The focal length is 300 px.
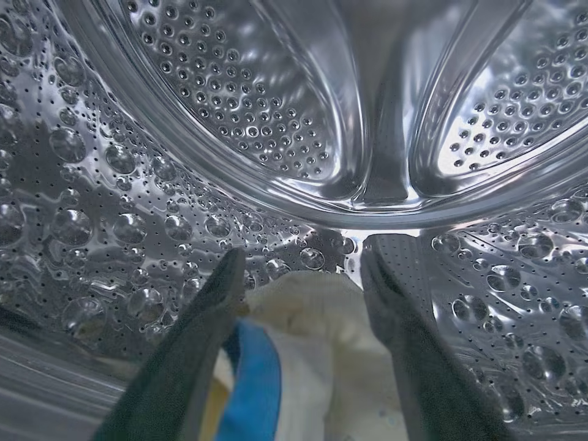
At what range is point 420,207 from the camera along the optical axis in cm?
31.6

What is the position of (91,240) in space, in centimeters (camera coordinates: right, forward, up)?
(-14.1, 21.3, -1.4)

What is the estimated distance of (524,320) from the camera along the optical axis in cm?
21.6

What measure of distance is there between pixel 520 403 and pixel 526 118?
22.3 cm

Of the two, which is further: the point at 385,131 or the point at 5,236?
the point at 385,131

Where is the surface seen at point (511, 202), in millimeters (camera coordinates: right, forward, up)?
(206, 277, 17)

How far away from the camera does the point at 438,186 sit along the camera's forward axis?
0.981 ft

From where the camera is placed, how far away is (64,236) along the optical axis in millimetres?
200

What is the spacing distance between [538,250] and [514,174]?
0.07 metres

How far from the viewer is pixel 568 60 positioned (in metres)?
0.22

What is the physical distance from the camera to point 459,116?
26.1 centimetres

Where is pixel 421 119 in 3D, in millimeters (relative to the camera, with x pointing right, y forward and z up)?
(115, 266, 92)

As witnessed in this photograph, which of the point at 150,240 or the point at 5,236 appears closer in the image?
the point at 5,236

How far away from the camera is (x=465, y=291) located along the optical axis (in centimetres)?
25.1

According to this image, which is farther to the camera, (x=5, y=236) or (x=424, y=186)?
(x=424, y=186)

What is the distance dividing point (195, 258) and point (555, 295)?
27.6 cm

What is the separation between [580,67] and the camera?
219 millimetres

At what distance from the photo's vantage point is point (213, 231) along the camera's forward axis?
11.00 inches

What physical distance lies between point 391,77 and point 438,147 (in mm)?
82

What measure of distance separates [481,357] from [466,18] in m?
0.25

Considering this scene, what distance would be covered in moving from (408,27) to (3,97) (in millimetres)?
270
